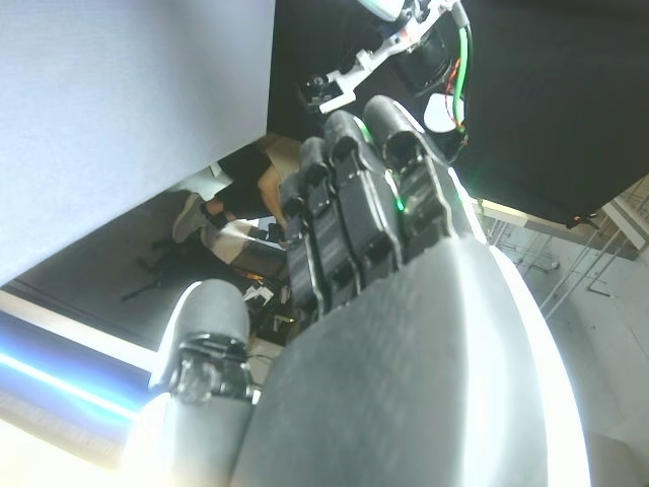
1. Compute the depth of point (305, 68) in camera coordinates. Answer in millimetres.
Maybe 802 mm.
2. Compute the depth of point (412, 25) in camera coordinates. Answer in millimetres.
Maybe 300 mm.
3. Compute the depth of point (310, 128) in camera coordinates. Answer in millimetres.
Maybe 925 mm.
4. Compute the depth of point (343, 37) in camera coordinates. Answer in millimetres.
Maybe 730 mm.
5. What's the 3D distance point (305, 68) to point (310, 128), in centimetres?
It's about 15.6 cm.
